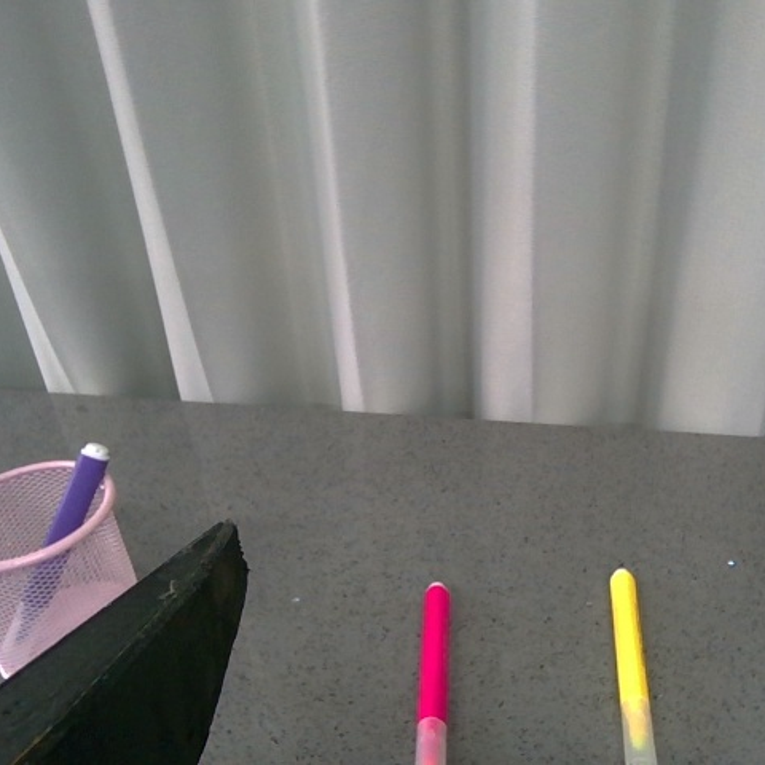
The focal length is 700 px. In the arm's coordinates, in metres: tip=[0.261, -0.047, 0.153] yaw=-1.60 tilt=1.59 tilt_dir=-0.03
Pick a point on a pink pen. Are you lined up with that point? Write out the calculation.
Pink pen: pixel (432, 660)
Spot straight below the gripper: below the picture
Error right in the picture ≈ -0.044 m
Error up in the picture ≈ 0.196 m
Picture right, in the arm's axes = (cos(yaw), sin(yaw)) = (cos(-1.60), sin(-1.60)) = (-0.029, -1.000)
Picture up, in the arm's axes = (-sin(yaw), cos(yaw)) = (1.000, -0.029)
Move = error right · picture right + error up · picture up = -0.044 · (-0.029, -1.000) + 0.196 · (1.000, -0.029) = (0.197, 0.038) m
New position = tip + move = (0.261, -0.047) + (0.197, 0.038) = (0.458, -0.009) m
Distance to move = √(0.197² + 0.038²) = 0.201 m
Lined up (within 0.02 m)? 0.201 ≥ 0.02, so no
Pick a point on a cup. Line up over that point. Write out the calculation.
Cup: pixel (27, 564)
Spot straight below the gripper: below the picture
Error right in the picture ≈ -0.240 m
Error up in the picture ≈ 0.188 m
Picture right, in the arm's axes = (cos(yaw), sin(yaw)) = (cos(-1.60), sin(-1.60)) = (-0.029, -1.000)
Picture up, in the arm's axes = (-sin(yaw), cos(yaw)) = (1.000, -0.029)
Move = error right · picture right + error up · picture up = -0.240 · (-0.029, -1.000) + 0.188 · (1.000, -0.029) = (0.195, 0.235) m
New position = tip + move = (0.261, -0.047) + (0.195, 0.235) = (0.456, 0.188) m
Distance to move = √(0.195² + 0.235²) = 0.305 m
Lined up before the move (within 0.02 m)? 0.305 ≥ 0.02, so no
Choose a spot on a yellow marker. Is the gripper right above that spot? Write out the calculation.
Yellow marker: pixel (630, 657)
Spot straight below the gripper: below the picture
Error right in the picture ≈ 0.066 m
Error up in the picture ≈ 0.193 m
Picture right, in the arm's axes = (cos(yaw), sin(yaw)) = (cos(-1.60), sin(-1.60)) = (-0.029, -1.000)
Picture up, in the arm's axes = (-sin(yaw), cos(yaw)) = (1.000, -0.029)
Move = error right · picture right + error up · picture up = 0.066 · (-0.029, -1.000) + 0.193 · (1.000, -0.029) = (0.191, -0.072) m
New position = tip + move = (0.261, -0.047) + (0.191, -0.072) = (0.452, -0.119) m
Distance to move = √(0.191² + (-0.072)²) = 0.204 m
Lined up (within 0.02 m)? 0.204 ≥ 0.02, so no
